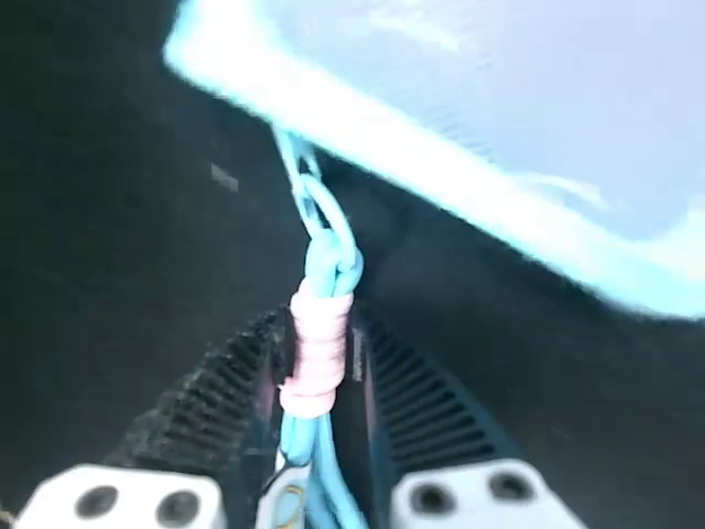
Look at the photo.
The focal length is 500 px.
[request] Estimate the camera's range to the pink wrapping at (316, 342). Answer in inches. Return JSON.
[reply] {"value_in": 4.8}
[request] Checking: how far is the pouch at (496, 111) from my camera right now (inches)? Return JSON.
[reply] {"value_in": 4.3}
[request] What's the z-distance of the point at (137, 193) from the camera (inches)? Return JSON.
[reply] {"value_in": 4.7}
[request] Nearer to camera: the point at (214, 379), or the point at (43, 219)? Return JSON.
[reply] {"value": "point at (214, 379)"}
